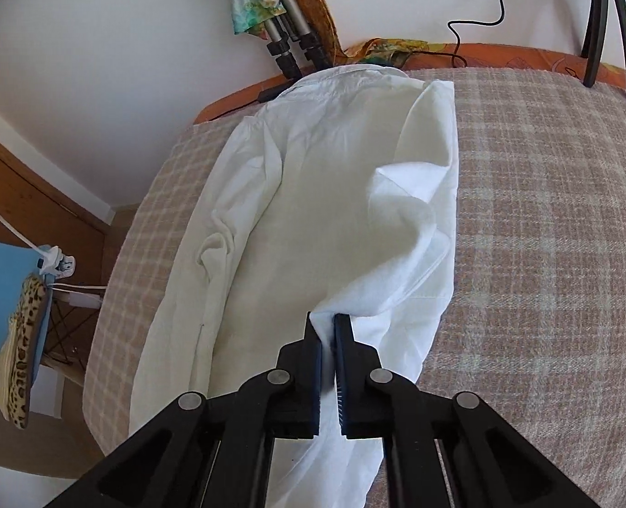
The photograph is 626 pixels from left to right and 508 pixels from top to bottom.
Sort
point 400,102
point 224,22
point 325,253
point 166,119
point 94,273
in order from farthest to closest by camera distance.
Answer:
point 94,273 > point 166,119 > point 224,22 > point 400,102 > point 325,253

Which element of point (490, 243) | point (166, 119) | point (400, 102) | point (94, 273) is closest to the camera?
point (490, 243)

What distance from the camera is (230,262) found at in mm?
208

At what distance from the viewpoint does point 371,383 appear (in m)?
0.076

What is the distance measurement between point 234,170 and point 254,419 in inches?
9.99

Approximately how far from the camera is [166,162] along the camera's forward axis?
447mm

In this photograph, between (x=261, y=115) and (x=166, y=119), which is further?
(x=166, y=119)

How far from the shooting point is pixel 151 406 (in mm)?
195

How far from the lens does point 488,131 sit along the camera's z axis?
193 millimetres

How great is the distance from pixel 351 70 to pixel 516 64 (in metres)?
0.214

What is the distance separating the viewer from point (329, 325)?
4.42 inches

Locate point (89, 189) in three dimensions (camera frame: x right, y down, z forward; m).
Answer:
(-1.232, -0.344, 1.156)

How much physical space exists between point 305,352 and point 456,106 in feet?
0.838

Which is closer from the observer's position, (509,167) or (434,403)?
(434,403)

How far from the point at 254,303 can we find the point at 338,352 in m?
0.128

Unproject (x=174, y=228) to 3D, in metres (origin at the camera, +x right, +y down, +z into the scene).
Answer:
(-0.177, -0.031, 0.328)

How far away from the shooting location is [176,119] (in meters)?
0.565

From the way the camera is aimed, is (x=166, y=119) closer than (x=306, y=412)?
No

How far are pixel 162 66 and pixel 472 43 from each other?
54.7cm

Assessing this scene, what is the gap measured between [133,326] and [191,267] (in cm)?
14.6

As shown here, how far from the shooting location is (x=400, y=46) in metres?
0.287

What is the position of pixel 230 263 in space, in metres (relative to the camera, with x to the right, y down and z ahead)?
(-0.063, 0.007, 0.210)

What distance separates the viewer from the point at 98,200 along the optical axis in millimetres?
1273
